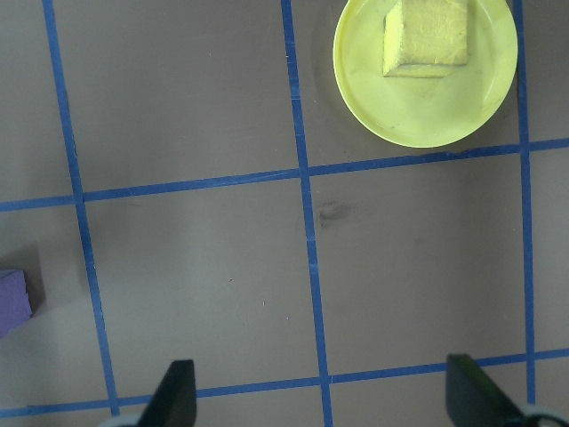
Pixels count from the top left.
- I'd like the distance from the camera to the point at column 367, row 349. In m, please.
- About 0.470 m.
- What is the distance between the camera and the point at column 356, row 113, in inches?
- About 16.4 in.
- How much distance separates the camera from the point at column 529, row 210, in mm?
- About 450 mm.
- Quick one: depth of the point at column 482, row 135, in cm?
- About 43.8 cm.
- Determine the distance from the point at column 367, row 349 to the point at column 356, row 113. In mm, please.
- About 263 mm.
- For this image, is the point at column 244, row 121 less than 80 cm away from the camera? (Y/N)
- Y.
